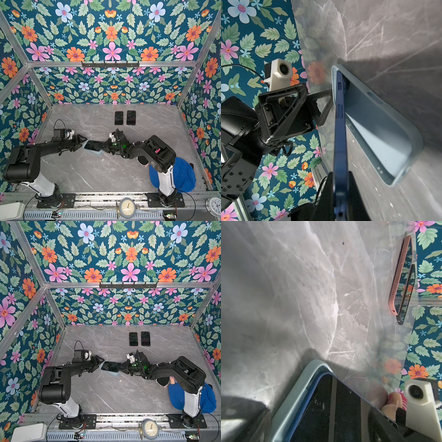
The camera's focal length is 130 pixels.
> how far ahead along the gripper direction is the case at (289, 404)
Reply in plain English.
0.8 cm or so.
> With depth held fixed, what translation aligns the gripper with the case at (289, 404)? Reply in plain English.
You'd go 2.2 cm to the left and 0.1 cm up.
